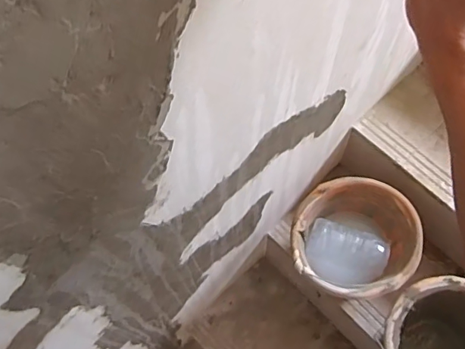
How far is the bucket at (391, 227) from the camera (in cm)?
96.5
